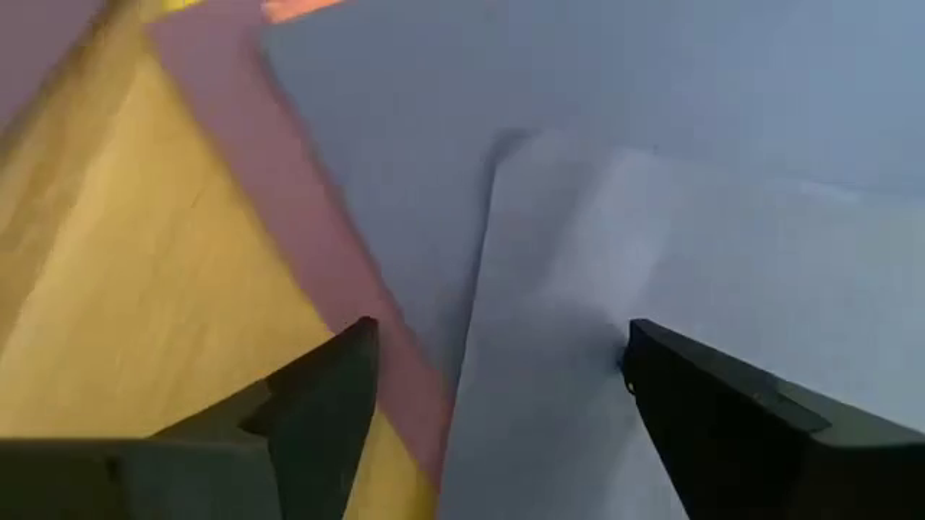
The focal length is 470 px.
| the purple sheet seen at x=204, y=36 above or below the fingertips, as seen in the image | above |
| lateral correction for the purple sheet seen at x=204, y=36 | left |
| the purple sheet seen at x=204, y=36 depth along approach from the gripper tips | 48 millimeters |
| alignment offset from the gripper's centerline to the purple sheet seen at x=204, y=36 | 84 millimeters left and 69 millimeters up |
